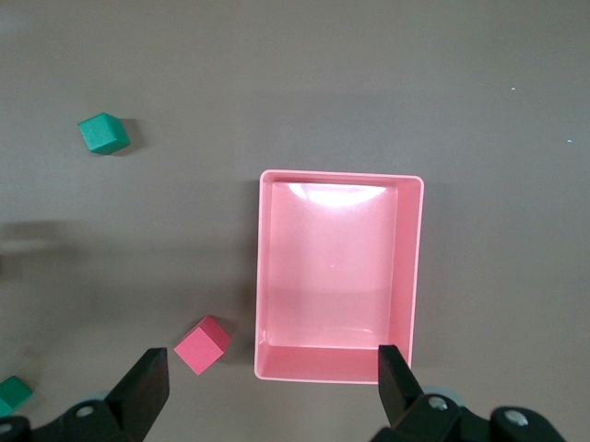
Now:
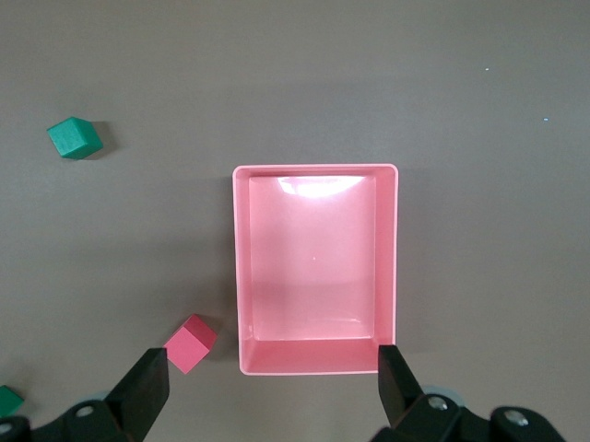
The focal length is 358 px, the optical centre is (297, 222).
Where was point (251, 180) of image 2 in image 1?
[274, 185]
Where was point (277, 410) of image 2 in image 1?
[285, 417]
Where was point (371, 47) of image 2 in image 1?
[401, 61]
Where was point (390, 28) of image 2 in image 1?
[420, 43]
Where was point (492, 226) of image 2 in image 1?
[511, 244]
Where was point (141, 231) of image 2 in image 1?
[162, 229]
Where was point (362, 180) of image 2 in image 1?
[384, 191]
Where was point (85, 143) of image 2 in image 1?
[114, 139]
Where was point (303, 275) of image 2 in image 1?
[321, 282]
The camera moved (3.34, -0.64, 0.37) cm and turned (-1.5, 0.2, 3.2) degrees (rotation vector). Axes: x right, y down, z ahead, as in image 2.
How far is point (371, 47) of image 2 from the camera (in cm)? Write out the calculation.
In image 1: (401, 61)
Lens distortion: small
Without the rotation = (401, 61) rotated by (1.5, -0.2, -3.2) degrees = (391, 44)
Disparity in x = 391 - 371 = 20 px
Pixels from centre = 391 - 297 = 94 px
Depth = (focal length * move right - pixels from centre * move ahead) / disparity = (358 * 3.34 - 94 * 0.37) / 20 = (1195.72 - 34.78) / 20 = 1160.94 / 20 = 58.0 cm
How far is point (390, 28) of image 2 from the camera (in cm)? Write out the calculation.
In image 1: (420, 43)
Lens distortion: small
Without the rotation = (420, 43) rotated by (1.5, -0.2, -3.2) degrees = (410, 25)
Disparity in x = 410 - 390 = 20 px
Pixels from centre = 410 - 297 = 113 px
Depth = (focal length * move right - pixels from centre * move ahead) / disparity = (358 * 3.34 - 113 * 0.37) / 20 = (1195.72 - 41.81) / 20 = 1153.91 / 20 = 57.7 cm
